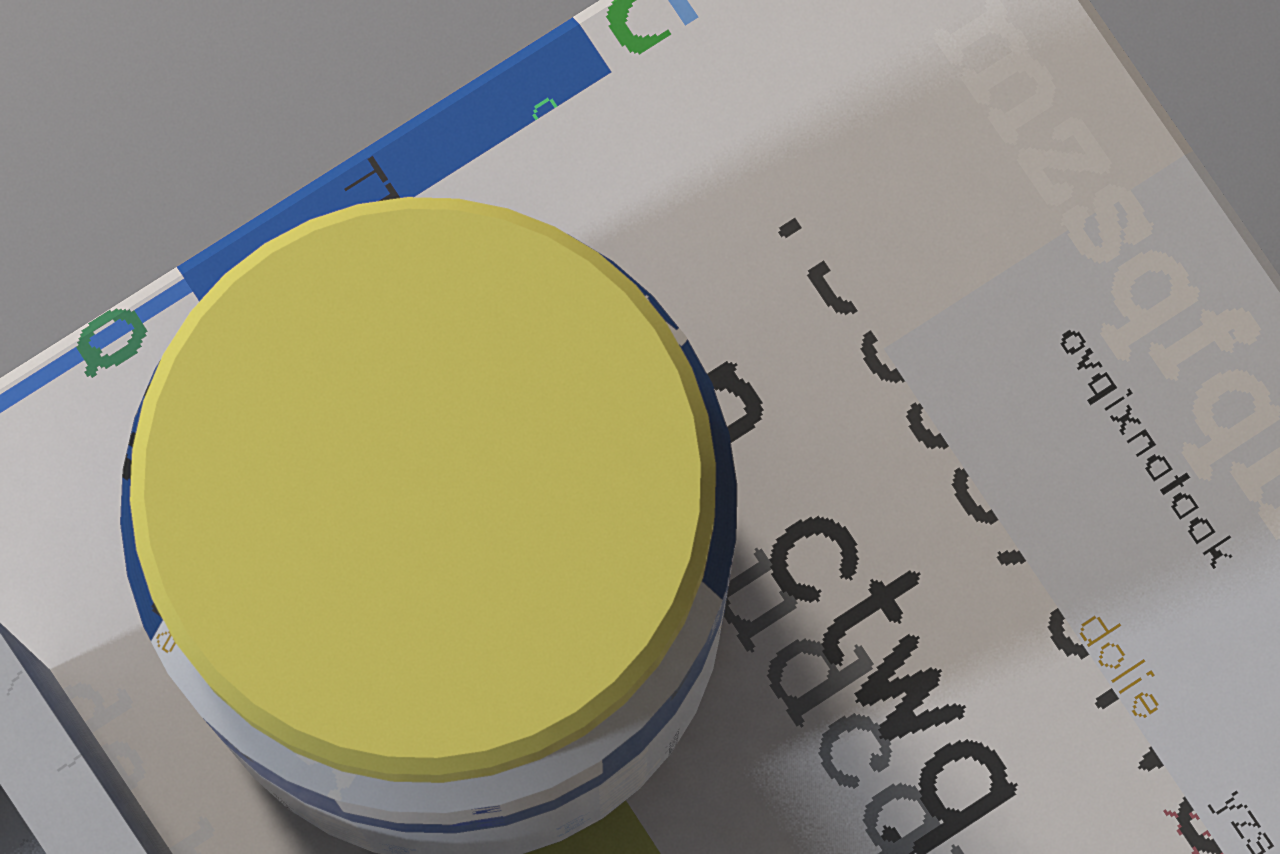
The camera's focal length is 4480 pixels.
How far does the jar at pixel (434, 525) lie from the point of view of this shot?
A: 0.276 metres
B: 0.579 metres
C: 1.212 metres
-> B
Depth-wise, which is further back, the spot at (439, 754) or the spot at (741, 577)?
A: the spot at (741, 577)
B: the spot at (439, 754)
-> A
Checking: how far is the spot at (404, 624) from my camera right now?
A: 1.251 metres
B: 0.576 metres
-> B
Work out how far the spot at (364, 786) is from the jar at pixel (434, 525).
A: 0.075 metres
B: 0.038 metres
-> B
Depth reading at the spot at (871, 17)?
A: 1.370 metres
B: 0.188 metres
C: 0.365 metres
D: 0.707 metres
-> D
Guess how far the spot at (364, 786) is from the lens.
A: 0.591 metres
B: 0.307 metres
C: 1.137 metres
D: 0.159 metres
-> A
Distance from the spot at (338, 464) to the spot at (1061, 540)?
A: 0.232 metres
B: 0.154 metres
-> B
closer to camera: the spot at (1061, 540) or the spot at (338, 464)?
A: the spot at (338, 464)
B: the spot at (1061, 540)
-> A
